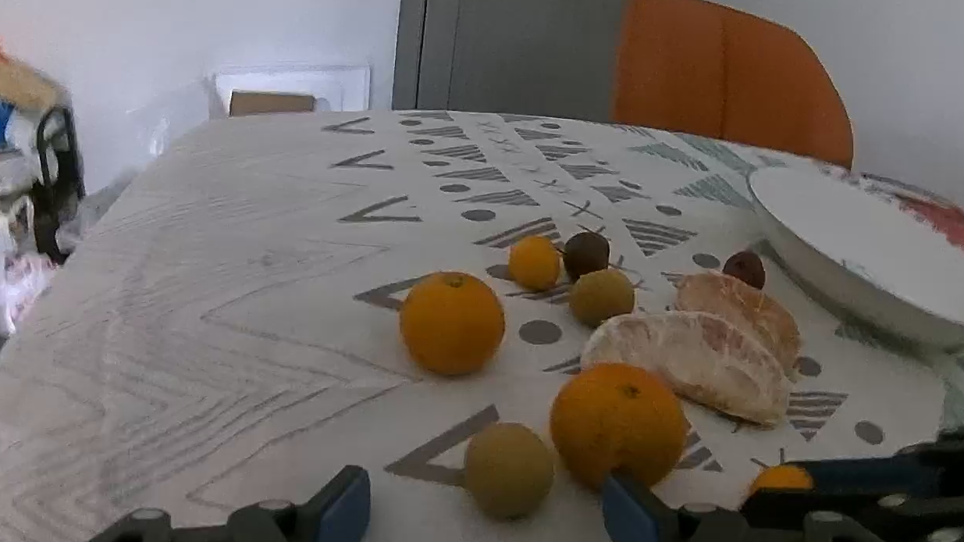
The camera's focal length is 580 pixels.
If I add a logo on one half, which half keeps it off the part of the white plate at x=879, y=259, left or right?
Left.
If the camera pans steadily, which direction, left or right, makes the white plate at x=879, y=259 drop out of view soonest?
Left.
